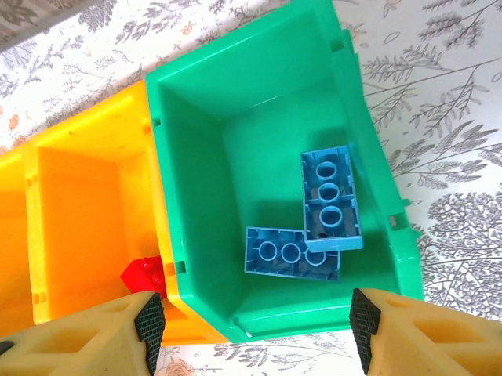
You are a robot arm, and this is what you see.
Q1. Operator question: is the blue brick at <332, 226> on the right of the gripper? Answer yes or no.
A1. Yes.

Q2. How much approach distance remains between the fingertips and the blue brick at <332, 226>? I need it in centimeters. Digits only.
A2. 8.1

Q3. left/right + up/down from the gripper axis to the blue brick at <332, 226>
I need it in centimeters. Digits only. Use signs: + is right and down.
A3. (4.5, 2.4)

